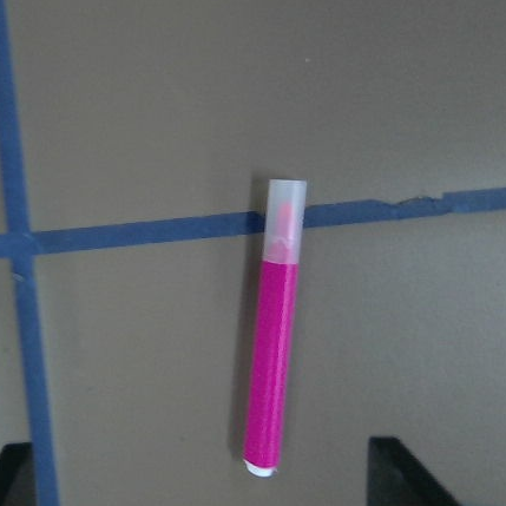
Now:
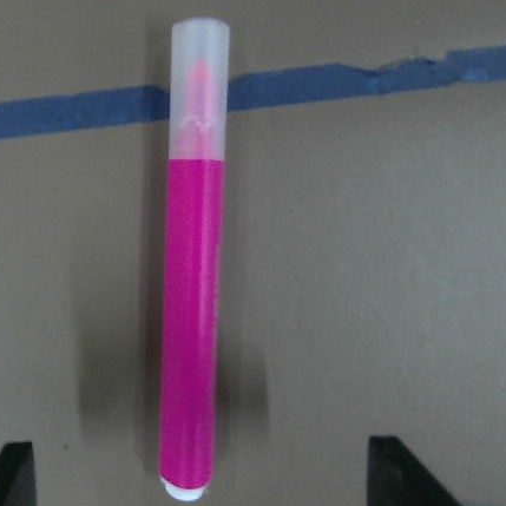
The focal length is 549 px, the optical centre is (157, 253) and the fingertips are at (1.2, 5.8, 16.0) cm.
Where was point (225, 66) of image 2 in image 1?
[303, 206]
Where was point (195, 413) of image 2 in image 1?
[271, 419]
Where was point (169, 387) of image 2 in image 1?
[254, 403]
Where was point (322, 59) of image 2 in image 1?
[362, 197]
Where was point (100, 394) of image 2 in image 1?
[206, 407]
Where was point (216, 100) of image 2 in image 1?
[296, 228]
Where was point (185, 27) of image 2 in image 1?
[279, 183]
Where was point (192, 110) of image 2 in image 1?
[281, 233]
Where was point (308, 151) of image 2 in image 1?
[350, 255]
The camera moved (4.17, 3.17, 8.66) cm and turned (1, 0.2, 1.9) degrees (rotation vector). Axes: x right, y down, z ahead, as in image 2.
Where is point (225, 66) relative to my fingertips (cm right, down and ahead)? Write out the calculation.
Match in image 1: (303, 206)
Lens distortion: small
Corrected for the turn = (303, 206) rotated by (-1, -0.2, -1.9) degrees = (299, 211)
Shift in y = 211 − 66 = 145 px
Pixels from centre = 211 − 253 = -42 px
Depth = (focal length × move down − pixels from centre × move ahead) ÷ shift = (549 × 3.17 − (-42) × 8.66) ÷ 145 = (1740.33 − (-363.72)) ÷ 145 = 2104.05 ÷ 145 = 14.5 cm
Right of the camera = (x − centre x) × depth ÷ focal length = (225 − 157) × 14.5 ÷ 549 = 1.8 cm
Down from the camera = (y − centre y) × depth ÷ focal length = (66 − 253) × 14.5 ÷ 549 = -4.9 cm
From the fingertips = (right, down, depth) − fingertips = (1.8, -4.9, 14.5) − (1.2, 5.8, 16.0) = (0.6, -10.7, -1.5) cm
Would the fingertips close on that exact spot? no
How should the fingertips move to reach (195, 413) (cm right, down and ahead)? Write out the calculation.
Match in image 1: (271, 419)
Lens distortion: small
Corrected for the turn = (271, 419) rotated by (-1, -0.2, -1.9) degrees = (275, 426)
Shift in x = 275 − 195 = 80 px
Pixels from centre = 275 − 157 = 118 px
Depth = (focal length × move right − pixels from centre × move ahead) ÷ shift = (549 × 4.17 − 118 × 8.66) ÷ 80 = (2289.33 − 1021.88) ÷ 80 = 1267.45 ÷ 80 = 15.8 cm
Right of the camera = (x − centre x) × depth ÷ focal length = (195 − 157) × 15.8 ÷ 549 = 1.1 cm
Down from the camera = (y − centre y) × depth ÷ focal length = (413 − 253) × 15.8 ÷ 549 = 4.6 cm
From the fingertips = (right, down, depth) − fingertips = (1.1, 4.6, 15.8) − (1.2, 5.8, 16.0) = (-0.1, -1.2, -0.2) cm
Would the fingertips close on that exact spot? maybe
